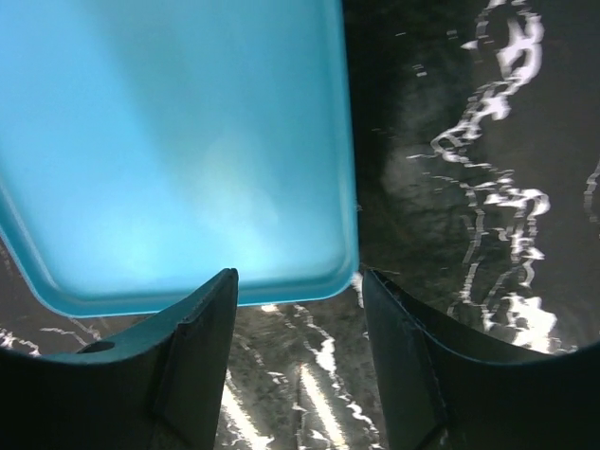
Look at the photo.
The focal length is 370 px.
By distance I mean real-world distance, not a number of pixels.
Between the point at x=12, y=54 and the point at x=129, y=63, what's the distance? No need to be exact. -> Taking depth into account, the point at x=12, y=54 and the point at x=129, y=63 are 5 cm apart.
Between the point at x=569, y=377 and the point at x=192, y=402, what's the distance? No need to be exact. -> Taking depth into account, the point at x=569, y=377 and the point at x=192, y=402 are 8 cm apart.
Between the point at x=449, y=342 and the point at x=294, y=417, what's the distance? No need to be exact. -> Taking depth into account, the point at x=449, y=342 and the point at x=294, y=417 are 23 cm apart.
